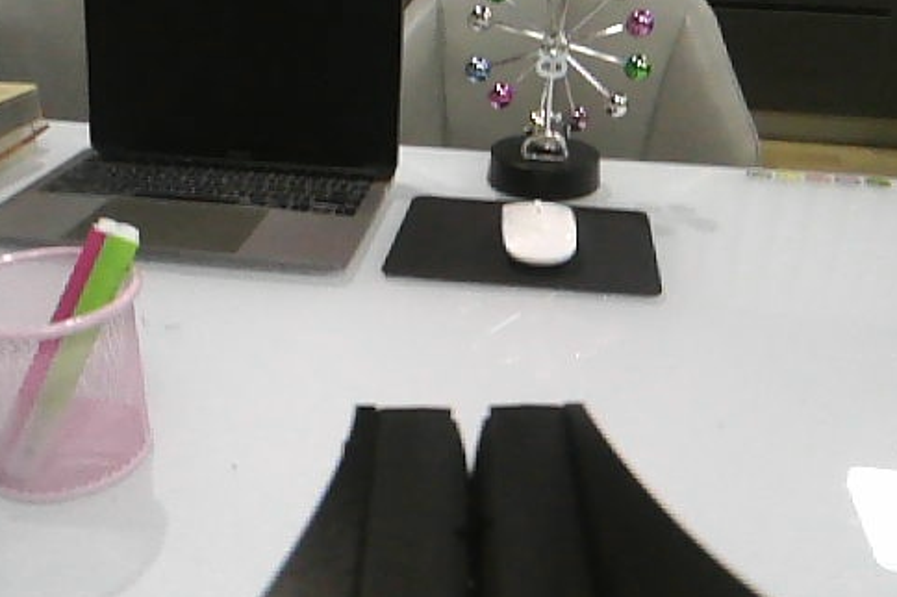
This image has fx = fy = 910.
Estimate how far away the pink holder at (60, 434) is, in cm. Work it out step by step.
Real size: about 12.7 cm
Edges: (25, 253), (96, 489)
Size in the image = sqrt((96 - 25)^2 + (489 - 253)^2) = 246 px
Depth = focal length * real size / size in the image = 910 * 12.7 / 246 = 47.0 cm
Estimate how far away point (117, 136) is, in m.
0.885
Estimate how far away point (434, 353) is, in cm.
58.3
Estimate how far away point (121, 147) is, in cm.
88.6
